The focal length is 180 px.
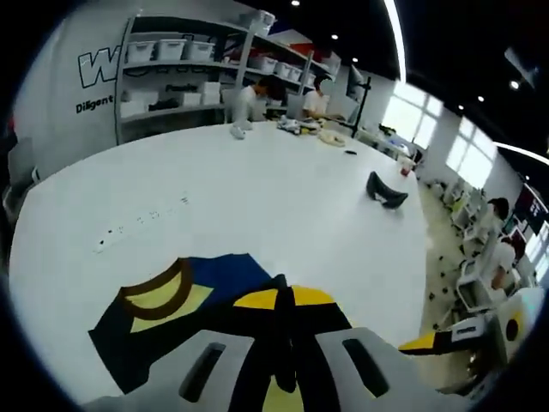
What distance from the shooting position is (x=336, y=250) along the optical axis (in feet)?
1.22

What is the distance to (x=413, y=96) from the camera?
3.48 meters

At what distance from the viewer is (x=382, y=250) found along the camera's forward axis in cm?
40.0

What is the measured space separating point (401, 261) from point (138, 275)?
57.4cm

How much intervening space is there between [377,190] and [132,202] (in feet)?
2.61

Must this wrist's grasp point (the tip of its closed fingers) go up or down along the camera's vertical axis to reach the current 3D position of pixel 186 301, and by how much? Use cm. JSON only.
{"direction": "down", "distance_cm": 8.9}

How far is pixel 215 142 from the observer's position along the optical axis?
2.355ft

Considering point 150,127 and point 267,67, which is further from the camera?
point 267,67

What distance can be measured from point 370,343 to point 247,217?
36.7cm

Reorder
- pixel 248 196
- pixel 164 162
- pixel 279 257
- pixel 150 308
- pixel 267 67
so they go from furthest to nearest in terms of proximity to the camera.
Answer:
1. pixel 267 67
2. pixel 164 162
3. pixel 248 196
4. pixel 279 257
5. pixel 150 308

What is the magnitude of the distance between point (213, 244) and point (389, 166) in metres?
1.27

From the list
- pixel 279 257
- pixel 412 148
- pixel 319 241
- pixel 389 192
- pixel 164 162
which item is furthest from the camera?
pixel 412 148

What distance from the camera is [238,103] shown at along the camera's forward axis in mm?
1358

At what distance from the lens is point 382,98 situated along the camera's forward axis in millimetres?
4097

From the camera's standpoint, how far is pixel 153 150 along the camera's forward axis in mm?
564

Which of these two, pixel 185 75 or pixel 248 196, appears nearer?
pixel 248 196

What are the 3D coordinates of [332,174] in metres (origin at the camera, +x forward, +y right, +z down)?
(0.696, 0.214, -0.124)

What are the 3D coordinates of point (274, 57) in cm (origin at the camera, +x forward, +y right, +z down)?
(261.1, -7.1, -280.3)

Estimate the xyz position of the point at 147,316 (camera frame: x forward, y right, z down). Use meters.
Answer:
(0.171, -0.187, 0.156)

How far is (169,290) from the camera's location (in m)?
0.22

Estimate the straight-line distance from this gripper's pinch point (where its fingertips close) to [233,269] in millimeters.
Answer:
178

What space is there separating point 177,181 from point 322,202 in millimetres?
418

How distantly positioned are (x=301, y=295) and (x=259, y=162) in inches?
23.38

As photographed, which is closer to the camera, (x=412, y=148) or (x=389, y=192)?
(x=389, y=192)

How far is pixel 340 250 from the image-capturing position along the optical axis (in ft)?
1.23

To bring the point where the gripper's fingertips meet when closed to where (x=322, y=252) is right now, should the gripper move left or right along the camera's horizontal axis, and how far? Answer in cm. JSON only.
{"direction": "right", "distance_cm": 9.2}

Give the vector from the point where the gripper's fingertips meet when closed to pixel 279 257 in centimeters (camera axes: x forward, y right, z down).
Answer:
(20.4, 0.4, 4.4)
